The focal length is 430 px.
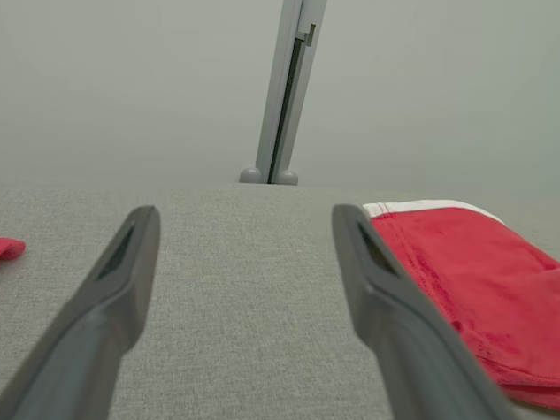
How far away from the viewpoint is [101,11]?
1.955ft

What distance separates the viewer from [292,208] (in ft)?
1.382

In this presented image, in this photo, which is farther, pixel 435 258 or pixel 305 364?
pixel 435 258

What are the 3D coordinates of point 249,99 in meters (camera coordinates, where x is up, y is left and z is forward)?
(0.186, 0.051, 0.720)

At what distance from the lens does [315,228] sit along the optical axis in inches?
15.17

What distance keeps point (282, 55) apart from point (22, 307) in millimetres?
567

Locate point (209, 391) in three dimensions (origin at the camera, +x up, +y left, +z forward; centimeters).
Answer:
(-9.2, 3.6, 22.4)

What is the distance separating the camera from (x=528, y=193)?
963 mm

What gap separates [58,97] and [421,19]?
0.596m

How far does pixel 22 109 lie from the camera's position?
639 millimetres

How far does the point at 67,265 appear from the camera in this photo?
28.3 centimetres

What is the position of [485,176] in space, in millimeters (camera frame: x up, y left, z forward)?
(71, -422, 917)

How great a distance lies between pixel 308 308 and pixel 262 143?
516mm

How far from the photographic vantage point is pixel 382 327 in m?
0.079

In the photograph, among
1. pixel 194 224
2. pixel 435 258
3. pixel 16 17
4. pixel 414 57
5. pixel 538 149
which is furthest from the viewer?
pixel 538 149

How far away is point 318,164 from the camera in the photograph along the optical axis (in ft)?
2.678

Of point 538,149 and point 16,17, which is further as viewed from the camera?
point 538,149

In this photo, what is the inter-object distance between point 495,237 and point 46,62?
62.7 cm

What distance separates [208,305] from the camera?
0.901ft

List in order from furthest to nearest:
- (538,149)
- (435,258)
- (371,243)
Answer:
(538,149), (435,258), (371,243)

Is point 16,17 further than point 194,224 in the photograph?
Yes

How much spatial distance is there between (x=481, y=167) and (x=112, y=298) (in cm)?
94.1

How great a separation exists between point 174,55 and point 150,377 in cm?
54.7
